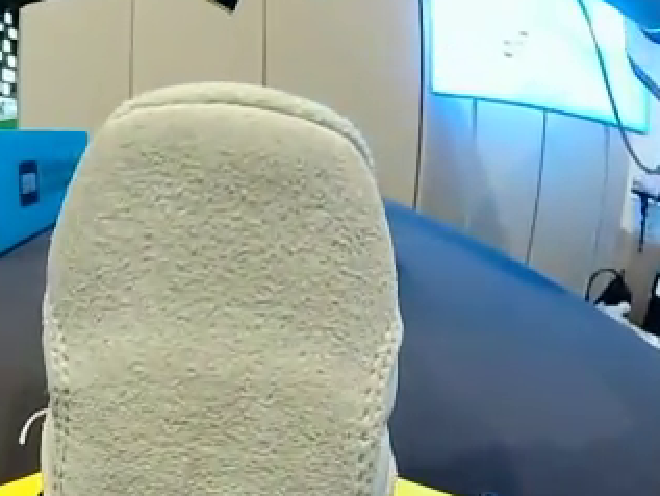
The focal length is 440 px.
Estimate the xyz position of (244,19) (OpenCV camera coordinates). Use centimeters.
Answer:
(-38.2, -124.8, 213.9)

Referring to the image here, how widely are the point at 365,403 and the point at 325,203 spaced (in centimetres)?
3.6

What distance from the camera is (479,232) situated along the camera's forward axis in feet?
7.827

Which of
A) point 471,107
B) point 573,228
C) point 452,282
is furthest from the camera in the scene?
point 573,228

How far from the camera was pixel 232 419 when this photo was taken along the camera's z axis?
6.6 centimetres

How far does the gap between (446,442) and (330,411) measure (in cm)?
13.7

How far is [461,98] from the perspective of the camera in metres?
2.157

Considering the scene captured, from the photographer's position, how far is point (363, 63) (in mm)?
2150

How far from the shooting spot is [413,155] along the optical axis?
223.4cm

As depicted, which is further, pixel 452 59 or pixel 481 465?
pixel 452 59

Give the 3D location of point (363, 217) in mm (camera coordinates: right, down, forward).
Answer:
(6, -6, 81)

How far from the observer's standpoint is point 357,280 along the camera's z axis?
0.078 metres

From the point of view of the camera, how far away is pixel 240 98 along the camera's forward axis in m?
0.078

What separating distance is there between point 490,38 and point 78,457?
85.32 inches

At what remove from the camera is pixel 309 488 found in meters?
0.067

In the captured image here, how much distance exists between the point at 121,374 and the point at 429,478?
14.0 cm

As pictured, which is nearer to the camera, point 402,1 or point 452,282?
point 452,282

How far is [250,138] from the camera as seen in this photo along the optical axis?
76 millimetres

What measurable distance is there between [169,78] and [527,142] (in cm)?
202.7

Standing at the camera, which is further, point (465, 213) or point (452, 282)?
point (465, 213)

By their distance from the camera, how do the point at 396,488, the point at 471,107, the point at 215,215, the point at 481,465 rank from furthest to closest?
the point at 471,107, the point at 481,465, the point at 396,488, the point at 215,215

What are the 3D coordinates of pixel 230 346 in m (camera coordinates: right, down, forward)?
(-0.016, 0.016, 0.069)

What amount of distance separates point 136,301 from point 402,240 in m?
0.555
